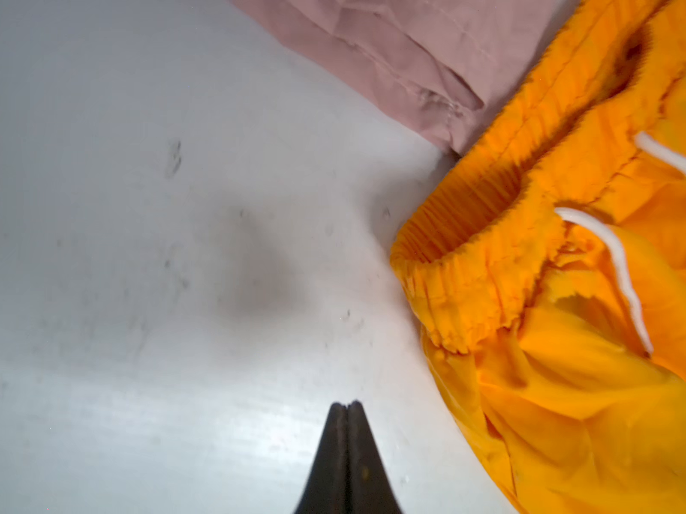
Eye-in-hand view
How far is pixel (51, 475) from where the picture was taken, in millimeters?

Pixel (51, 475) sits 104 mm from the camera.

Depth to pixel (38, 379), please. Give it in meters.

Relative to the camera, pixel (38, 379) sits at a depth of 0.101 m.

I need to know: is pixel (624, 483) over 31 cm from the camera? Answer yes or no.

No.

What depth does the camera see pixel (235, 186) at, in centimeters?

Looking through the camera, pixel (235, 186) is about 11.6 cm away.

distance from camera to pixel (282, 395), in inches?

The range from the camera to pixel (282, 395) is 5.1 in.

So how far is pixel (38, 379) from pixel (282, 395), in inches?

Going straight from pixel (38, 379) to pixel (282, 395) covers 3.3 in.

